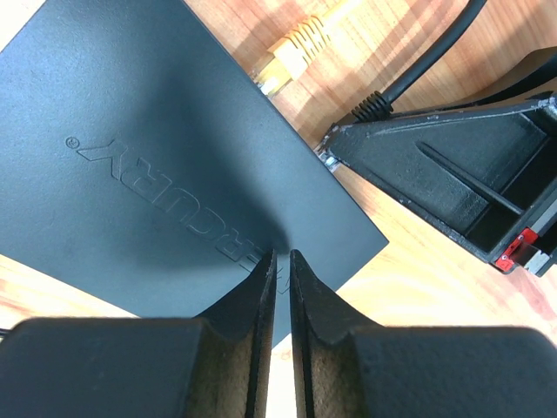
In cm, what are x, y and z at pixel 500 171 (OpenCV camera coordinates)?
(8.9, -1.6, 13.8)

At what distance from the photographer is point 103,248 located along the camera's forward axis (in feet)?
0.390

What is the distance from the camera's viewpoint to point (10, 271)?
0.137m

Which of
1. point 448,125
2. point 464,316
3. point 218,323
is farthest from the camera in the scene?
point 464,316

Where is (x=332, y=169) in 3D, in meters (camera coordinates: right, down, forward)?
(0.021, -0.019, 0.150)

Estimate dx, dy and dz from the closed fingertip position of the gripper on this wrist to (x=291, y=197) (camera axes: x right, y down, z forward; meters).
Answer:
(0.004, -0.026, -0.012)

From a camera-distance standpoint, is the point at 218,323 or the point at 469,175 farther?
the point at 469,175

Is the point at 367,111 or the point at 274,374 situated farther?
the point at 274,374

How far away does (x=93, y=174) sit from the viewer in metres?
0.106

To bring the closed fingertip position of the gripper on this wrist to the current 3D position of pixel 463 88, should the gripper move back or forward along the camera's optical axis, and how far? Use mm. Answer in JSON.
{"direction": "forward", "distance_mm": 24}

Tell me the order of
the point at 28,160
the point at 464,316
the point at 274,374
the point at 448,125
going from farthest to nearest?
the point at 464,316 → the point at 274,374 → the point at 448,125 → the point at 28,160

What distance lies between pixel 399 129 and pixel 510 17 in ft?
0.315

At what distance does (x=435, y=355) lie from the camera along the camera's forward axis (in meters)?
0.031

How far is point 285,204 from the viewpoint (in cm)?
13.8

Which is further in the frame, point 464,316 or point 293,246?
point 464,316

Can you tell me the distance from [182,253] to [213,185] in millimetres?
30

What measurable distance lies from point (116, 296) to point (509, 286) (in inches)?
11.88

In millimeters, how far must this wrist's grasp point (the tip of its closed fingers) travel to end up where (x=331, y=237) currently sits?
24

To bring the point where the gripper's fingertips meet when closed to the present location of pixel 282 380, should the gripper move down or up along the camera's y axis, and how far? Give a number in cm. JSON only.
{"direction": "down", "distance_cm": 9.8}

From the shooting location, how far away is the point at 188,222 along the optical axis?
0.126 meters

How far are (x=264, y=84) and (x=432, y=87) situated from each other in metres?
0.096

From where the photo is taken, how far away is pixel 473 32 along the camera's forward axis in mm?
160

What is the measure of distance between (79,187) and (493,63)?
0.645 feet

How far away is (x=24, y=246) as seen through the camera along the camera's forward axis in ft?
0.358

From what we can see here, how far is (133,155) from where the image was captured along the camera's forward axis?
10.8 cm

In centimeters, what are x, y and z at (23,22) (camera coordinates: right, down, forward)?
(-8.1, -5.9, 10.4)
